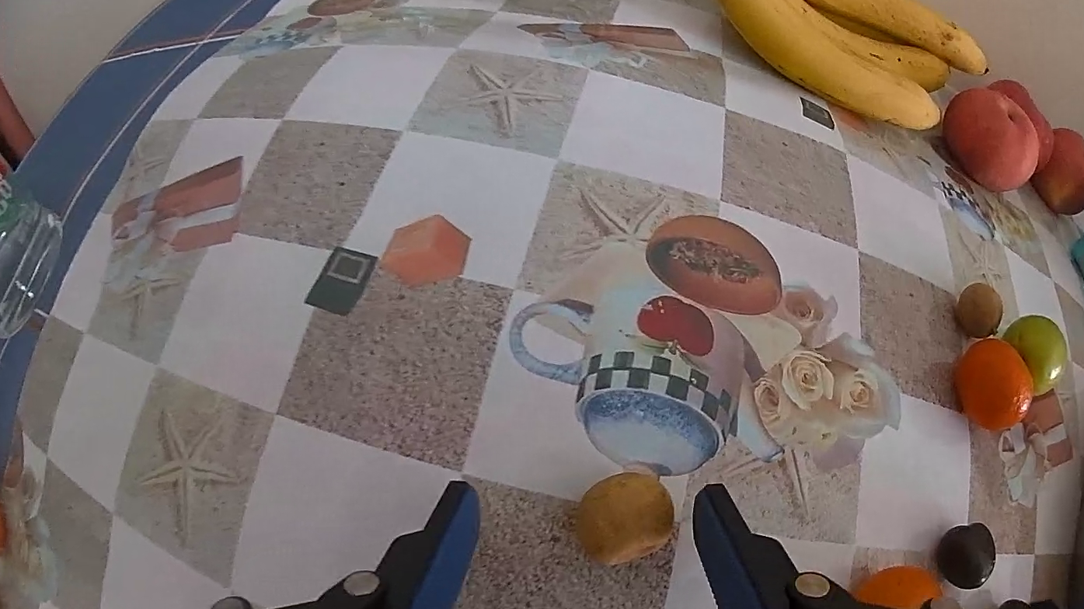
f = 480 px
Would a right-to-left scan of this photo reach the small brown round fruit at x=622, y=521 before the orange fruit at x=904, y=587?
No
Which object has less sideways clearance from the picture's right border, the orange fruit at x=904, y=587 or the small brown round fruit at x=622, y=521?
The orange fruit
